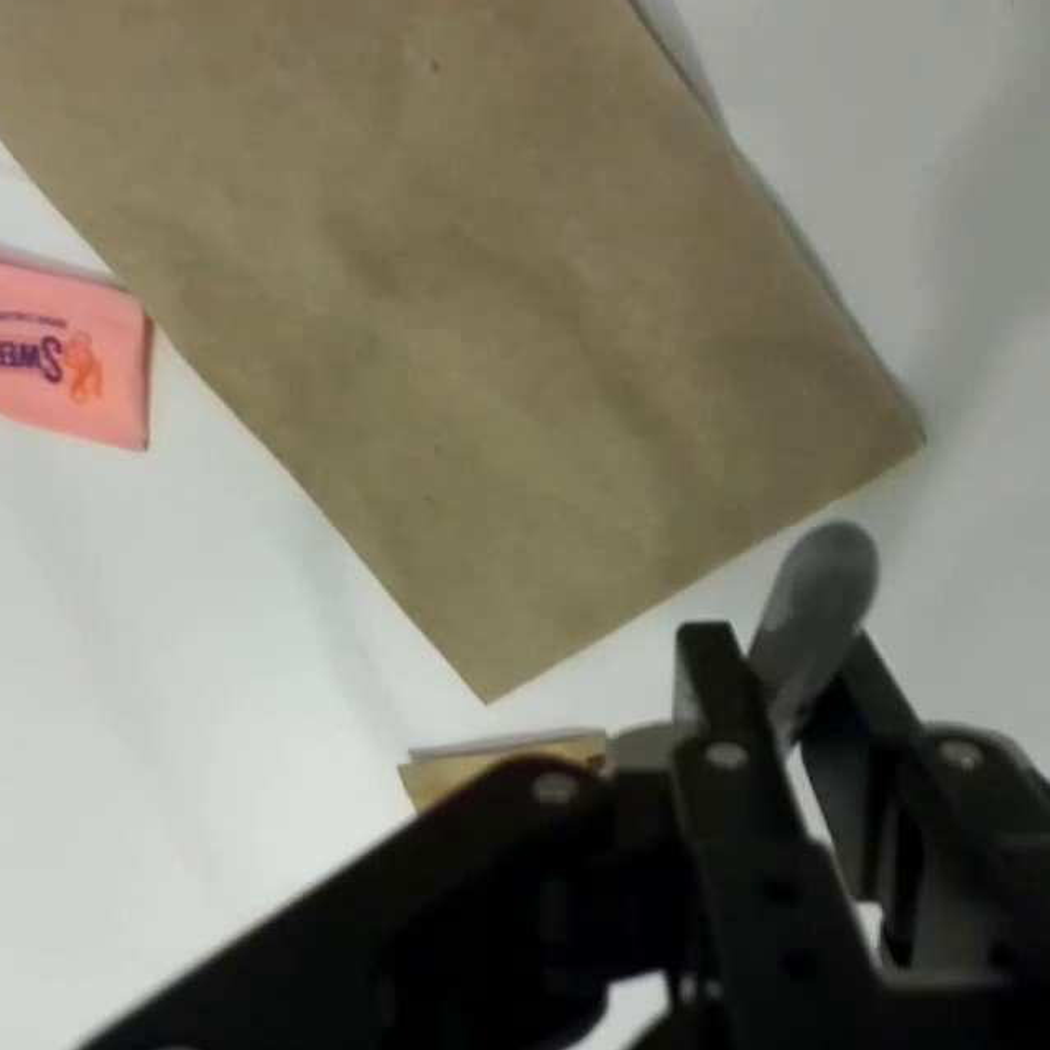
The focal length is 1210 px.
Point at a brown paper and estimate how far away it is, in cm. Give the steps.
Pixel: (397, 173)
Edge pixels: (217, 393), (658, 49)
Apparent span = sqrt((658 - 217)**2 + (393 - 49)**2) = 559 px
Physical span ~ 10.3 cm
Depth = focal length * physical span / apparent span = 1210 * 10.3 / 559 = 22.3 cm
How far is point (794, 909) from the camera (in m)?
0.095
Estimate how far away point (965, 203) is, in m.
0.200
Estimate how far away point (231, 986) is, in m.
0.092
